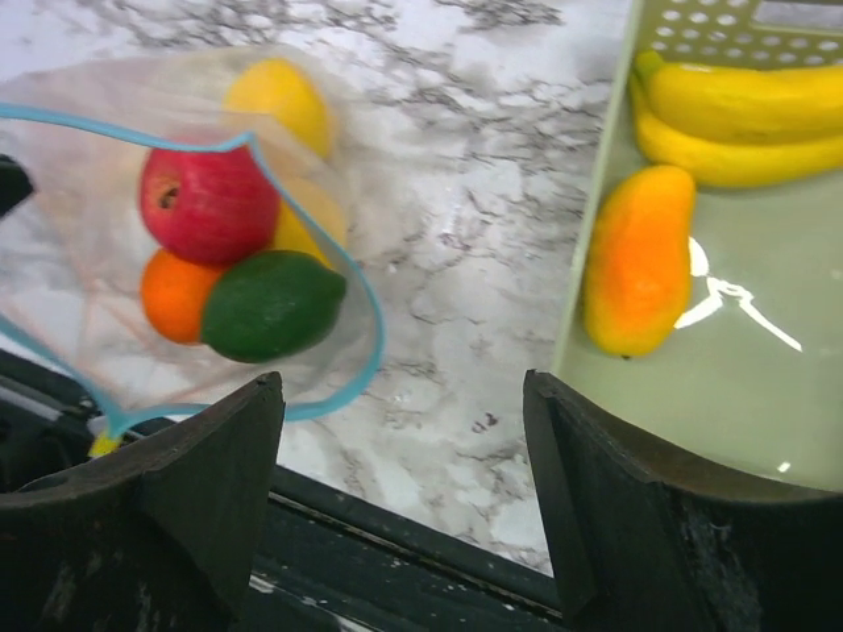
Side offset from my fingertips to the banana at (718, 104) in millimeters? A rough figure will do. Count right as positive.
166
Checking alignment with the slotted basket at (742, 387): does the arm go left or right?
right
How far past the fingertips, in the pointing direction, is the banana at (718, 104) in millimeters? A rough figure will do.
187
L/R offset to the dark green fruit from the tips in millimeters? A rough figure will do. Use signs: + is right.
-77
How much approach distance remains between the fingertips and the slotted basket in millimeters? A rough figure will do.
99
